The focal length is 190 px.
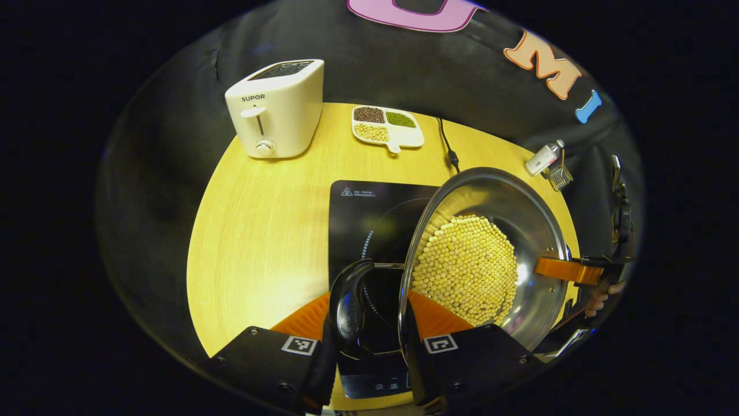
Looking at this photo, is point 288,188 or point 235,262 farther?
point 288,188

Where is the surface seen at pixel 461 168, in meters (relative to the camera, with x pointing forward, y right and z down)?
(0.378, 0.211, -0.113)

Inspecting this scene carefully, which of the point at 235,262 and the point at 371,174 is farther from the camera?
the point at 371,174

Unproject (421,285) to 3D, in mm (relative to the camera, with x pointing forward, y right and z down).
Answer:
(157, 49, 79)

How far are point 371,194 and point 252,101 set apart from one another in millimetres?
219

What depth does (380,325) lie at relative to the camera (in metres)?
0.14

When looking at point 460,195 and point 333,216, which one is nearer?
point 460,195

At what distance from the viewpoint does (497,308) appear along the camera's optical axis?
6.16 inches

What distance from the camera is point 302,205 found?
0.26 m

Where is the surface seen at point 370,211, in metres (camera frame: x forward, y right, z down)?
(0.223, 0.001, -0.001)

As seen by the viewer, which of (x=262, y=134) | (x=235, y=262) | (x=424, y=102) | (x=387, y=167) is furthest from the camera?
(x=424, y=102)

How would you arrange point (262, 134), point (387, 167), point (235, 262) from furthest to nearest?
point (387, 167), point (262, 134), point (235, 262)

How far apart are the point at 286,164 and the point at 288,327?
0.29 meters

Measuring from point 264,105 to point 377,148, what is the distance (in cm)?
23.3

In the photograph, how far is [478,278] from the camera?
17.2 centimetres

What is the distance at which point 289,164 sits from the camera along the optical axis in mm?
289

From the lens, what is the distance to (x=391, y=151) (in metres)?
0.33

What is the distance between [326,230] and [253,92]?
0.793 ft

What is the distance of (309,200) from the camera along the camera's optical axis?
0.27m

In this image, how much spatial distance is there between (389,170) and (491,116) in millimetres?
453

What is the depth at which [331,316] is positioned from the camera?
9.2 cm

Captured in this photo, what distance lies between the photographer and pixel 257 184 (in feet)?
0.85

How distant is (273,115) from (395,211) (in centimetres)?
22.4
